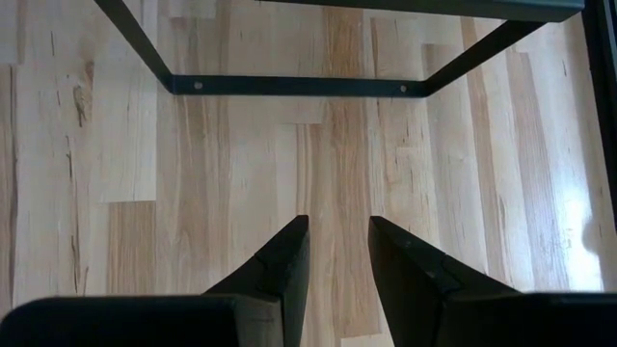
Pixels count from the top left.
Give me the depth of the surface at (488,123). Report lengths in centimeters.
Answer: Depth: 28.5cm.
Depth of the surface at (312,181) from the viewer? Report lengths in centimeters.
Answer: The depth is 25.0cm.
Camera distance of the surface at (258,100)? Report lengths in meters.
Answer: It's roughly 0.250m from the lens.
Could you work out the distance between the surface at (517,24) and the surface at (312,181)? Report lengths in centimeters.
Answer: Approximately 16.4cm.
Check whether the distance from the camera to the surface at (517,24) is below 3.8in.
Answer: No
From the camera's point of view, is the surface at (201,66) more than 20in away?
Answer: No
